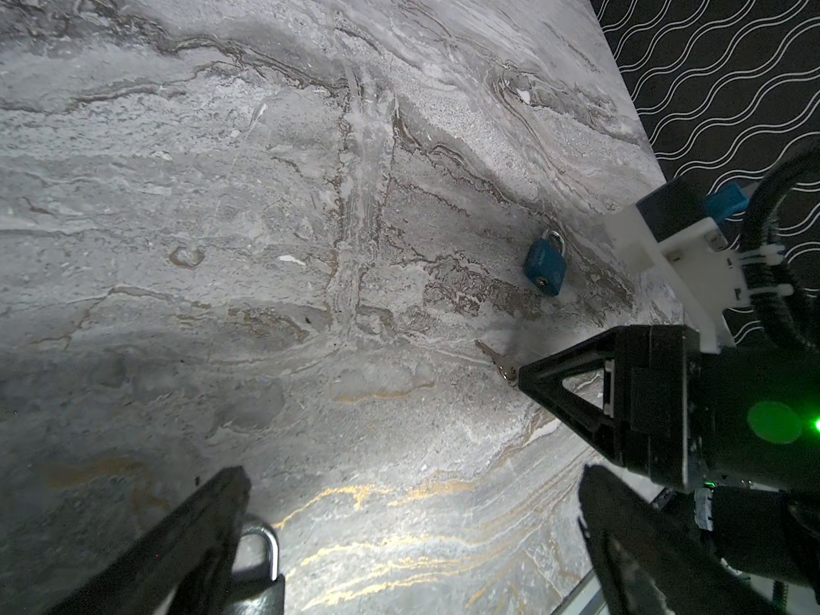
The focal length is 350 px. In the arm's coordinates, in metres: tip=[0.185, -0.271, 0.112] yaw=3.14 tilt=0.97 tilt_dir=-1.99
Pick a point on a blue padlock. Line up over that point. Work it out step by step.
Blue padlock: pixel (546, 255)
Spot straight below the gripper: (308, 472)
Error right in the image ≈ 0.185 m
Error up in the image ≈ 0.154 m
Image right, in the arm's axes = (cos(yaw), sin(yaw)) = (cos(3.14), sin(3.14)) = (-1.000, 0.002)
Image up, in the arm's axes = (-sin(yaw), cos(yaw)) = (-0.002, -1.000)
Move = error right · image right + error up · image up = 0.185 · (-1.000, 0.002) + 0.154 · (-0.002, -1.000) = (-0.185, -0.154) m
Goal = tip + move = (0.185, -0.271) + (-0.185, -0.154) = (0.000, -0.425) m
Length of the move = √((-0.185)² + (-0.154)²) = 0.241 m
Lined up before the move (within 0.02 m)? 0.241 ≥ 0.02, so no
